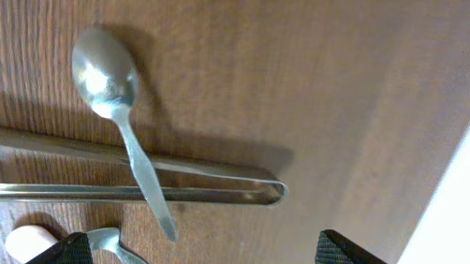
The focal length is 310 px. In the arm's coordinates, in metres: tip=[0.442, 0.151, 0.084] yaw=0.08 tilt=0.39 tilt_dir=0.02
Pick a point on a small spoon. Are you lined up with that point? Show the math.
Small spoon: at (104, 69)
Where the gripper would land: (142, 128)
Gap right in the image ≈ -0.016 m
Gap up in the image ≈ 0.036 m
Image right, in the arm's axes = (cos(yaw), sin(yaw)) = (cos(0.08), sin(0.08)) = (0.997, 0.080)
Image up, in the arm's axes = (-sin(yaw), cos(yaw)) = (-0.080, 0.997)
Move = gap right * image right + gap up * image up = -0.016 * (0.997, 0.080) + 0.036 * (-0.080, 0.997) = (-0.019, 0.035) m
Target = tip + move = (0.442, 0.151) + (-0.019, 0.035) = (0.423, 0.186) m
Length of the move = sqrt((-0.019)^2 + 0.035^2) = 0.040 m
Lined up (within 0.02 m)? 0.040 >= 0.02, so no
